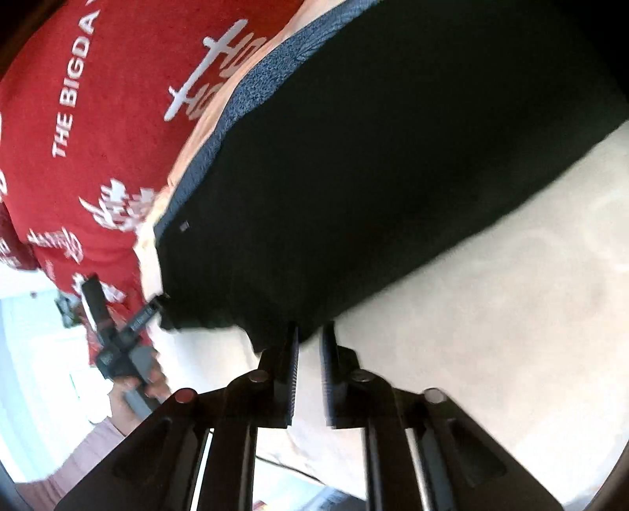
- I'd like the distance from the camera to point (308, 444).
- Its depth is about 195 mm.
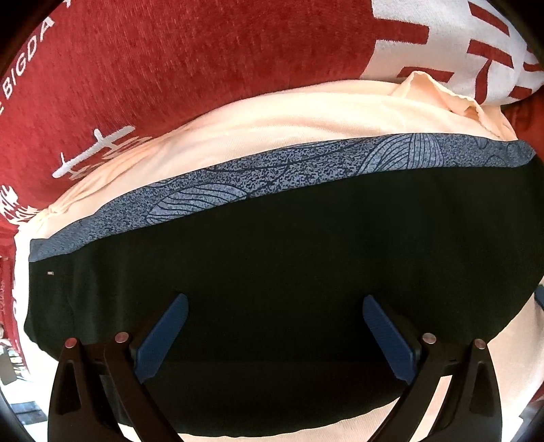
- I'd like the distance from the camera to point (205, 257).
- Its depth is about 140 mm.
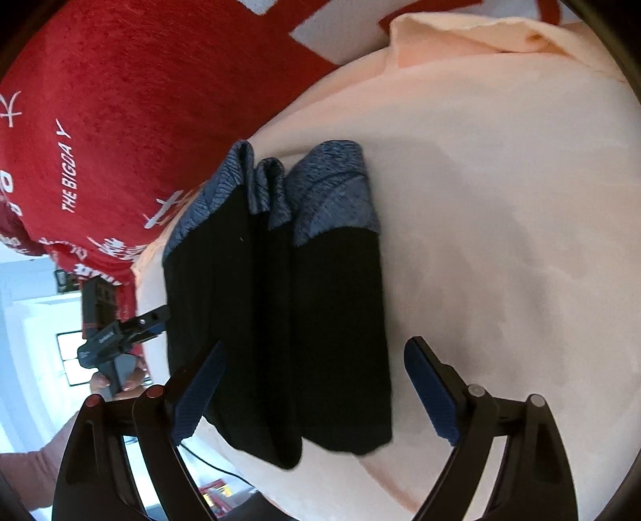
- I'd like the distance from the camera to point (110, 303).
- Its depth is about 252 mm.
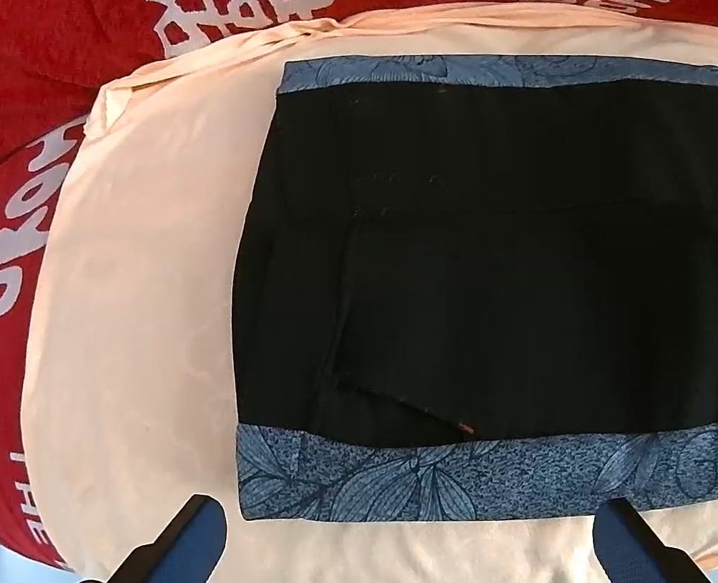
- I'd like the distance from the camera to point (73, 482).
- Its depth is about 284 mm.
